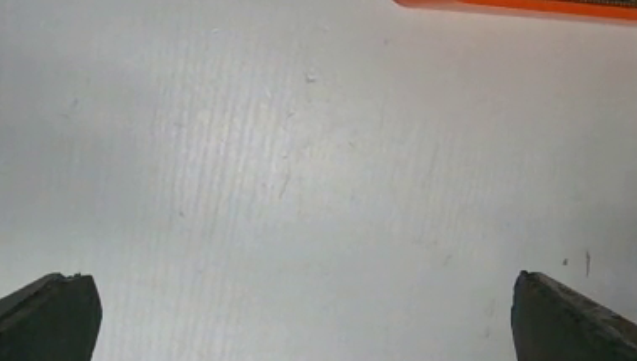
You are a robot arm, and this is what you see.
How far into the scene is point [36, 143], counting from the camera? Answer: Along the camera's viewing axis, point [36, 143] is 28.7 cm out.
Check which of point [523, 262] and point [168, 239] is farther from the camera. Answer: Between point [523, 262] and point [168, 239], the object deeper in the scene is point [523, 262].
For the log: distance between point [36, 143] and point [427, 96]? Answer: Between point [36, 143] and point [427, 96], the distance is 17.8 cm.
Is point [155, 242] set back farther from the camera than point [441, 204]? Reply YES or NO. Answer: NO
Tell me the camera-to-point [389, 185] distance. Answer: From where the picture was taken, point [389, 185] is about 35.2 cm away.
